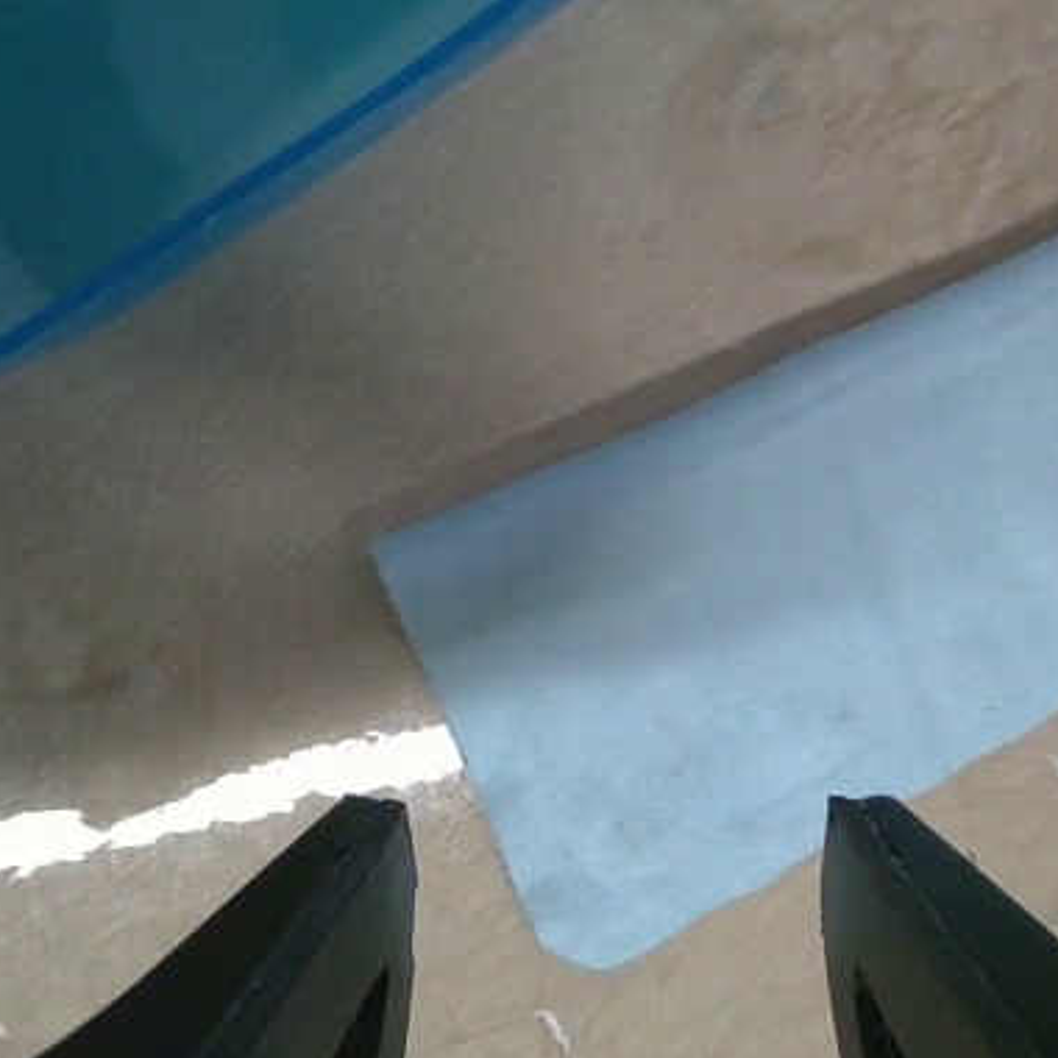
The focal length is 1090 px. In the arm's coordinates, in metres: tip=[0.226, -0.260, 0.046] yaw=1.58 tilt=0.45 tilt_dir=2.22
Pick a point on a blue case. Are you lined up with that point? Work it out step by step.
Blue case: pixel (34, 40)
Going straight down, the gripper lands at: (511, 706)
Offset right in the picture ≈ -0.044 m
Offset up in the picture ≈ 0.072 m
Picture right, in the arm's axes = (cos(yaw), sin(yaw)) = (cos(1.58), sin(1.58)) = (-0.009, 1.000)
Picture up, in the arm's axes = (-sin(yaw), cos(yaw)) = (-1.000, -0.009)
Move = offset right × picture right + offset up × picture up = -0.044 × (-0.009, 1.000) + 0.072 × (-1.000, -0.009) = (-0.072, -0.045) m
New position = tip + move = (0.226, -0.260) + (-0.072, -0.045) = (0.154, -0.305) m
Distance to move = √((-0.072)² + (-0.045)²) = 0.085 m
Lined up (within 0.02 m)? 0.085 ≥ 0.02, so no
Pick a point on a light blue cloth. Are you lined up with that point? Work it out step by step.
Light blue cloth: pixel (839, 577)
Going straight down, the gripper lands at: (511, 706)
Offset right in the picture ≈ 0.043 m
Offset up in the picture ≈ 0.012 m
Picture right, in the arm's axes = (cos(yaw), sin(yaw)) = (cos(1.58), sin(1.58)) = (-0.009, 1.000)
Picture up, in the arm's axes = (-sin(yaw), cos(yaw)) = (-1.000, -0.009)
Move = offset right × picture right + offset up × picture up = 0.043 × (-0.009, 1.000) + 0.012 × (-1.000, -0.009) = (-0.012, 0.043) m
New position = tip + move = (0.226, -0.260) + (-0.012, 0.043) = (0.214, -0.217) m
Distance to move = √((-0.012)² + 0.043²) = 0.045 m
Lined up (within 0.02 m)? 0.045 ≥ 0.02, so no
